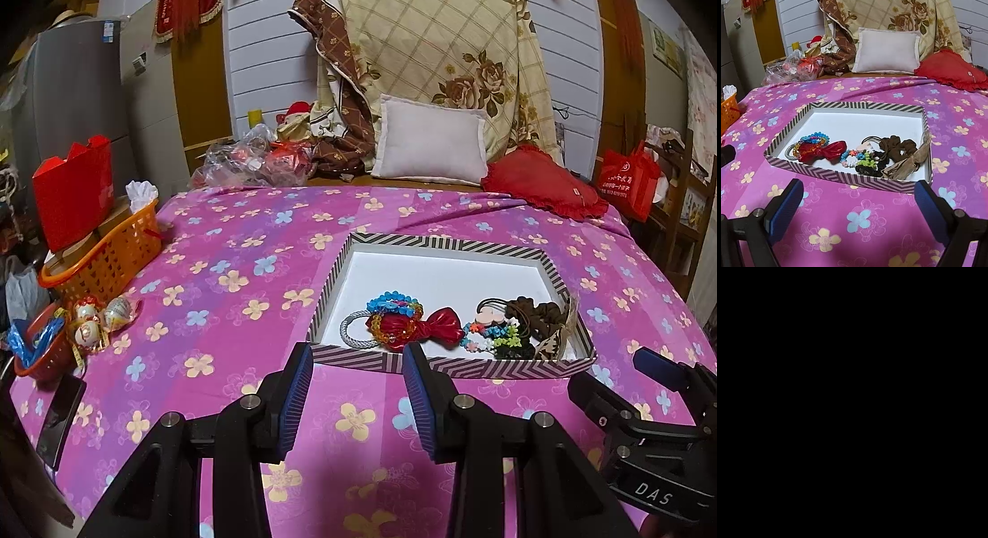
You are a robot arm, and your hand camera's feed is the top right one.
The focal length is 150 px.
Need depth of the tan ribbon at (911, 161) from the camera. (Unit: millimetres) Just the number.
228

Need depth of the red bow at (834, 150) from the camera. (Unit: millimetres) Just the number.
303

Need depth of the shallow striped box at (839, 175) from the camera. (Unit: millimetres) Just the number.
237

Need depth of pixel (775, 155) from the camera. (Unit: millimetres) Just the number.
323

Need depth of pixel (876, 233) from the camera. (Unit: millimetres) Just the number.
177

Need depth of pixel (833, 124) from the camera. (Unit: millimetres) Just the number.
399

